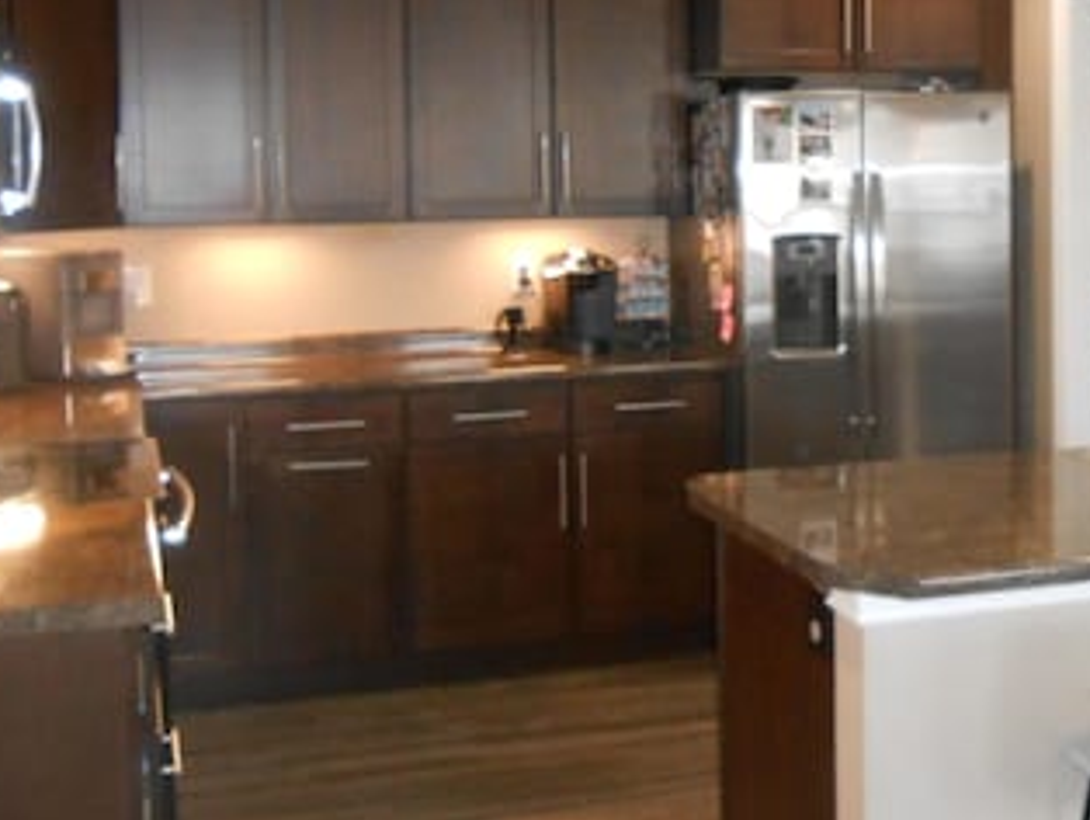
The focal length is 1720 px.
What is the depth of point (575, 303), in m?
5.402
